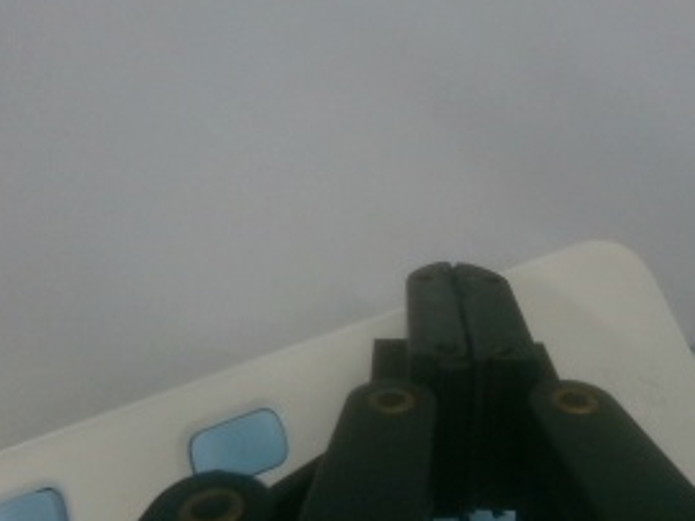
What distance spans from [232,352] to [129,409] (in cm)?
3.5

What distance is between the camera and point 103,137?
0.164 m

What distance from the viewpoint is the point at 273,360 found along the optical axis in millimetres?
114

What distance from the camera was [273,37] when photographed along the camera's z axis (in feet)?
0.566

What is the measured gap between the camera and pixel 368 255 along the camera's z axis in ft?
0.493

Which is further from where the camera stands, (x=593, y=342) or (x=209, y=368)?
(x=209, y=368)

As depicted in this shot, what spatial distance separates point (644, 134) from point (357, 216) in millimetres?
88

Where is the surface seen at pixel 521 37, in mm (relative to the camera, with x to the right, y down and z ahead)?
(54, -69, 169)

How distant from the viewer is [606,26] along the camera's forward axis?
169 mm

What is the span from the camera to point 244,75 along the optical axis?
169mm

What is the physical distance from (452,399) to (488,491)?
0.050ft

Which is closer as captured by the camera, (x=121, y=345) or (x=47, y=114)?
(x=121, y=345)

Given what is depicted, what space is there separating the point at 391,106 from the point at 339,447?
0.396 feet

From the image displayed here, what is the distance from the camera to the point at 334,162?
0.521 feet

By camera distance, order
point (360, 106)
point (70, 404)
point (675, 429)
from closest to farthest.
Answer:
point (675, 429) → point (70, 404) → point (360, 106)

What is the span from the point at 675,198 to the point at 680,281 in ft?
0.080

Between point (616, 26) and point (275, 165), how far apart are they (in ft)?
0.377

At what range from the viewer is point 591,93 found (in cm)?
16.2

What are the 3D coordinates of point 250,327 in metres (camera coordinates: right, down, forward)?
(-0.025, 0.017, 0.146)

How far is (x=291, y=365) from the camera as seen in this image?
11.3cm

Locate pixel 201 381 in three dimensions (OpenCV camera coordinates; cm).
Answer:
(-2.9, 2.4, 11.3)

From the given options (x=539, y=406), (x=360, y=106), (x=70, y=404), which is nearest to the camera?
(x=539, y=406)

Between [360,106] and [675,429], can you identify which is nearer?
[675,429]
